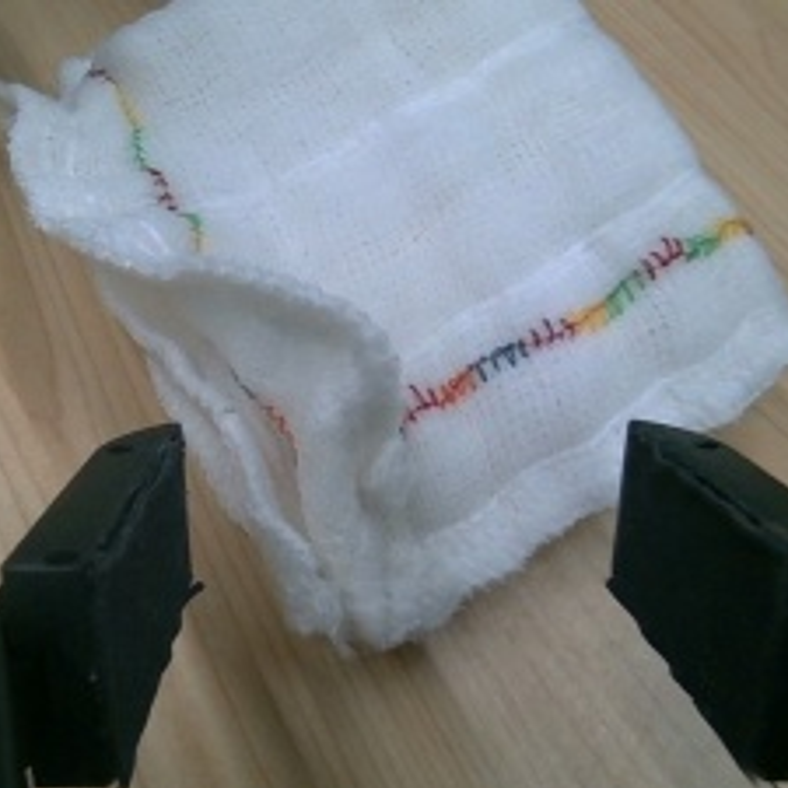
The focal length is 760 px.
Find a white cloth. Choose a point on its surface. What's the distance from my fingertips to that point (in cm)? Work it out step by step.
Where the fingertips would meet: pixel (398, 464), depth ≈ 11.2 cm
White cloth: pixel (436, 271), depth ≈ 14.4 cm
Ahead = object depth − fingertip depth = 14.4 − 11.2 = 3.2 cm
Right of the fingertips ≈ 1.0 cm
Down from the fingertips ≈ -3.4 cm
Distance = √(ahead² + right² + down²) = √(3.2² + 1.0² + (-3.4)²) = 4.8 cm
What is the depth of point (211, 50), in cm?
15.8
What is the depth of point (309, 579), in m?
0.127
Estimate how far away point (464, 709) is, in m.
0.132
